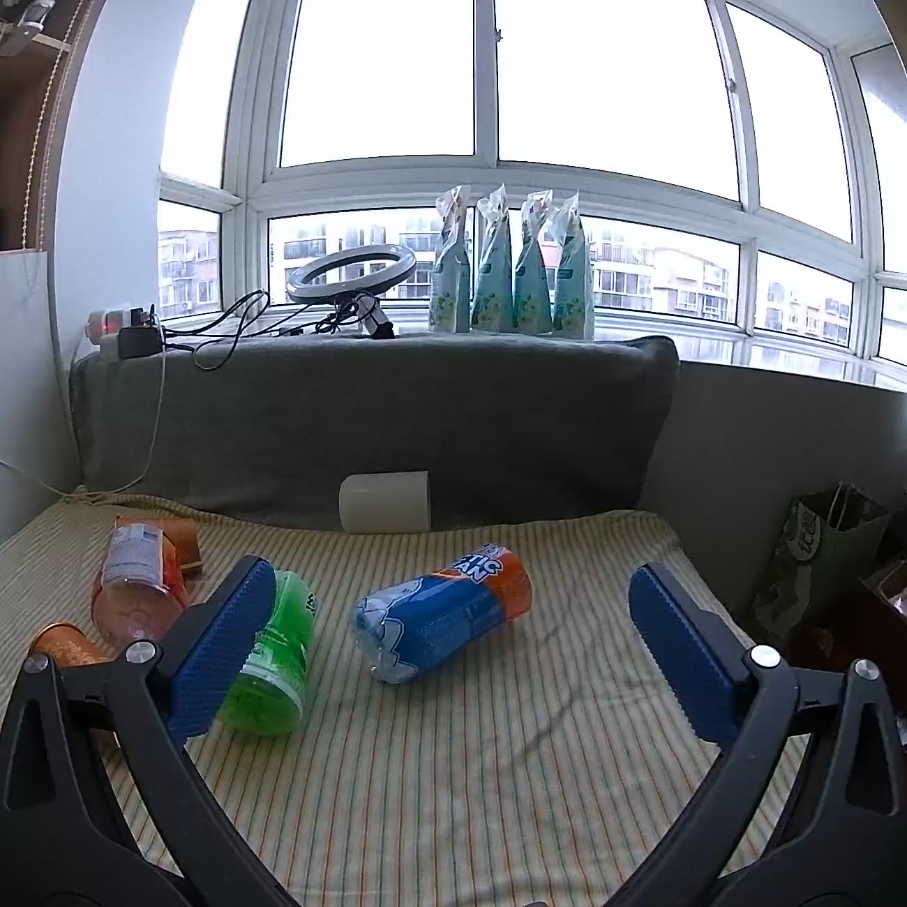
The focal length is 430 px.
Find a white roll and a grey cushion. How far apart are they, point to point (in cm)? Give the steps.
White roll: at (375, 501), depth ≈ 45.4 cm
Grey cushion: at (522, 430), depth ≈ 48.5 cm
Difference across the image ≈ 18.0 cm
Depth difference = 48.5 - 45.4 = 3.1 cm
Straight-line distance = √(difference across the image² + depth difference²) = √(18.0² + 3.1²) = 18.3 cm
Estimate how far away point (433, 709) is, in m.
0.247
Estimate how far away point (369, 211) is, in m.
1.129
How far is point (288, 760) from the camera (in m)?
0.197
